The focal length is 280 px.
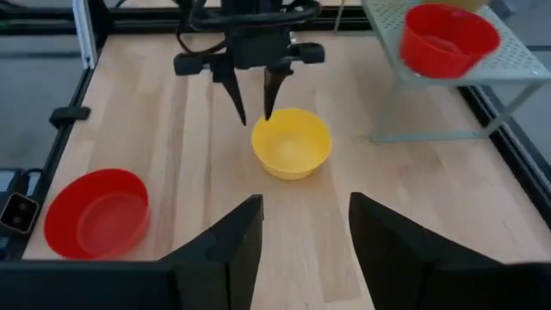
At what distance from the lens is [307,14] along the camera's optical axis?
0.282 metres

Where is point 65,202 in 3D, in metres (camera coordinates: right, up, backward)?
(-0.269, -0.059, -0.352)

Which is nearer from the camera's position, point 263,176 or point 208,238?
point 208,238

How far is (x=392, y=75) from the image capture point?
0.576 m

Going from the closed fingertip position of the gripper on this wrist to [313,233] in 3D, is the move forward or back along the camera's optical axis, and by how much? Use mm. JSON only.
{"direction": "forward", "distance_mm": 273}

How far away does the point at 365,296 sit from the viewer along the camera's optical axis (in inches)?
13.43

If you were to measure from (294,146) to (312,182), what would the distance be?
67 millimetres

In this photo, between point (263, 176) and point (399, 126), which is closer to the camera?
point (263, 176)

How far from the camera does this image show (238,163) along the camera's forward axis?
43.9 cm

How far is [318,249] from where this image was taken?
0.371 metres

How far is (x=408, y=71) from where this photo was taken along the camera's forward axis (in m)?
0.372

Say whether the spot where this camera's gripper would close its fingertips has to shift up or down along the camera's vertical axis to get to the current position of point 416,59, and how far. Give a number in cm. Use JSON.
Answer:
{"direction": "up", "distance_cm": 14.5}

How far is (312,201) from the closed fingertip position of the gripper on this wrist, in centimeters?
30.7

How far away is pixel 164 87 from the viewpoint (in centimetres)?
52.1

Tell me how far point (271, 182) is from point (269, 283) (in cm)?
14.3

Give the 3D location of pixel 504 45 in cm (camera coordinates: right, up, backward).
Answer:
(34.8, 17.0, -42.1)

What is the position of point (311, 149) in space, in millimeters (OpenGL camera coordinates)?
(55, 11, -441)

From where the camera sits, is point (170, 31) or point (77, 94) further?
point (170, 31)

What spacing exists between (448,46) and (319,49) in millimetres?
209

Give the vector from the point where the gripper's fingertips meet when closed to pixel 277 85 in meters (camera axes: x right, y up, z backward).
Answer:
(-0.009, 0.109, -0.245)

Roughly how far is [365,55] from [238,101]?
1.239 feet

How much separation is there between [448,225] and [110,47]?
2.298ft

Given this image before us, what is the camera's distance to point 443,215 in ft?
1.333

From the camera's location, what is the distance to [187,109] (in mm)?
495

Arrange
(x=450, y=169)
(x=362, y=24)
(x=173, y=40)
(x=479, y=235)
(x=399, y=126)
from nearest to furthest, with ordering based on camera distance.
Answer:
(x=479, y=235)
(x=450, y=169)
(x=399, y=126)
(x=173, y=40)
(x=362, y=24)

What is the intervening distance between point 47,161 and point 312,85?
462 mm

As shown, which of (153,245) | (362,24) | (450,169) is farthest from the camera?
(362,24)
